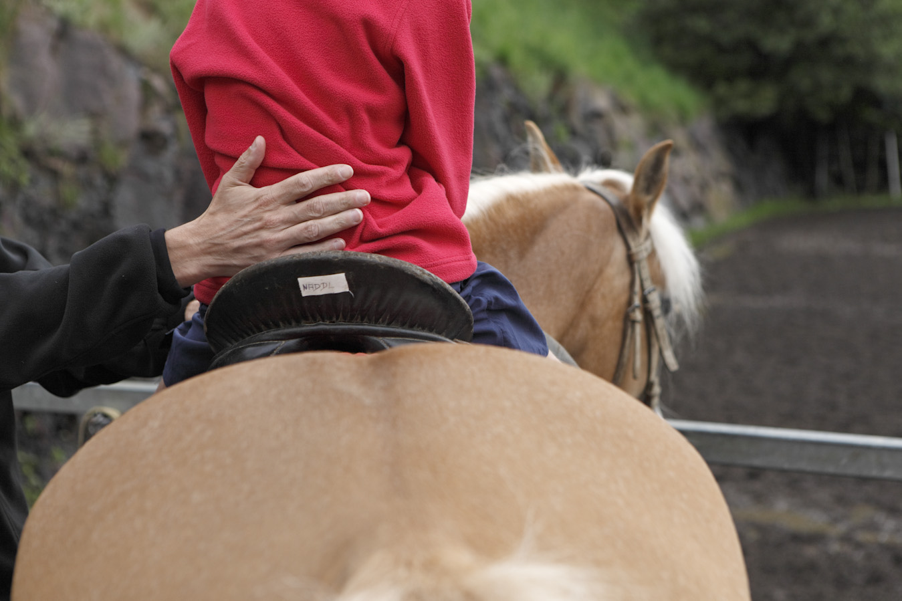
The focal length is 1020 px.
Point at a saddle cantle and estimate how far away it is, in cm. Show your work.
Position in the image: (332, 307)
Opposite edges: (207, 314), (464, 301)
Apparent span = sqrt((464 - 207)^2 + (314 - 301)^2) = 257 px
True span: about 26.4 cm
Distance from the camera = focal length * true span / apparent span = 1020 * 26.4 / 257 = 104.8 cm
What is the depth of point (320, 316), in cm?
105.3
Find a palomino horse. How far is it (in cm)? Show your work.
Position in the image: (386, 489)
Opposite edges: (40, 500), (716, 484)
Apparent span = sqrt((716 - 40)^2 + (500 - 484)^2) = 676 px
True span: about 57.3 cm
Distance from the camera = focal length * true span / apparent span = 1020 * 57.3 / 676 = 86.5 cm
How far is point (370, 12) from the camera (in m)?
1.067
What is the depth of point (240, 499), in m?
0.848
